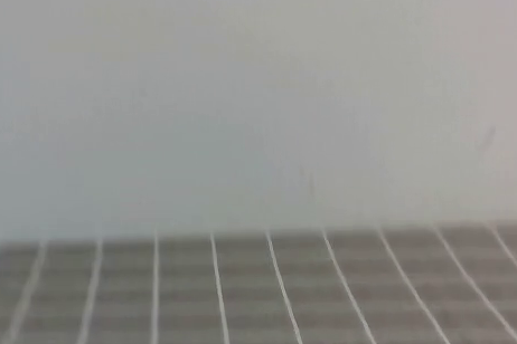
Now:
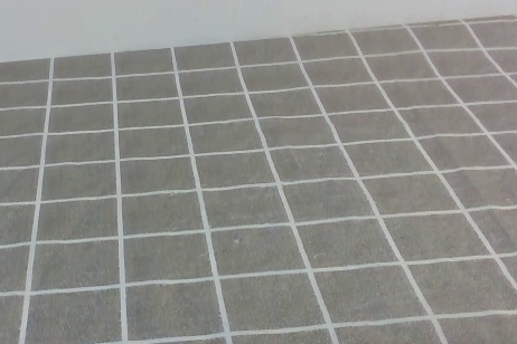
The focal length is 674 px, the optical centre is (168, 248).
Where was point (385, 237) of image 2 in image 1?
out of view
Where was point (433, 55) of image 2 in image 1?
[457, 257]
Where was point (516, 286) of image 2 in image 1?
out of view
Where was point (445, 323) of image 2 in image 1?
out of view
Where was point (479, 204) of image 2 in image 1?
out of view
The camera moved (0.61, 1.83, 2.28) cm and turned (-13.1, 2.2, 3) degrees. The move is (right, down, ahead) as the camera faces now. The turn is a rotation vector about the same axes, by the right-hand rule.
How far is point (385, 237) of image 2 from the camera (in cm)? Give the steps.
In image 1: out of view, so can't triangulate
Depth: about 37.1 cm
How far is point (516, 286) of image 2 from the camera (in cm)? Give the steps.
In image 1: out of view, so can't triangulate
Depth: about 33.9 cm
